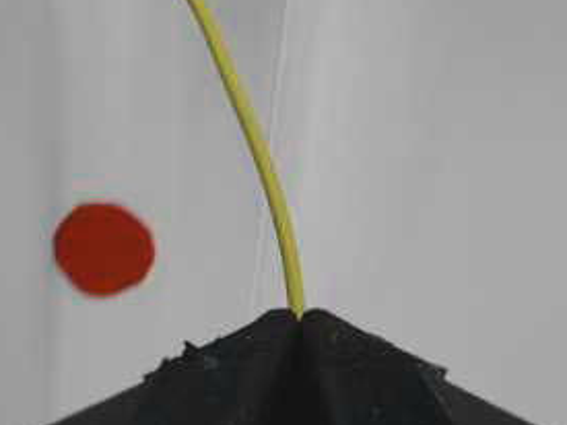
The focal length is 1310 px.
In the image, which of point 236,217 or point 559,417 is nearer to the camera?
point 236,217

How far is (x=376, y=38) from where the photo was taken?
0.244m

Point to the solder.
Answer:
(234,95)

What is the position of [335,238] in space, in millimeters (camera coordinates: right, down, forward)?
(10, 5, 248)

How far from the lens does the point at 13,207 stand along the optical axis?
22.2 cm

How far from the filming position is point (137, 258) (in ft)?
0.728

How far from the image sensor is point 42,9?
218mm

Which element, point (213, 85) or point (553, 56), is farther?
point (553, 56)

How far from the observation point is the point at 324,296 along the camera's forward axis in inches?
9.79

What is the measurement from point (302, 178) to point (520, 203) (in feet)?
0.136

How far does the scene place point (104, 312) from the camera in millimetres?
224

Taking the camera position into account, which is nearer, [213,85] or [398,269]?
[213,85]

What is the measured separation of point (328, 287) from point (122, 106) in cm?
5.6

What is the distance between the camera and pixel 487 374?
251mm

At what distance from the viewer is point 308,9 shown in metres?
0.243

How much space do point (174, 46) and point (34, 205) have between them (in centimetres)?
3.6

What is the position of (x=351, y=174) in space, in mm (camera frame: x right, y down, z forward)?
(13, -7, 247)

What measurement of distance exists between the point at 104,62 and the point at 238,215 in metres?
0.034
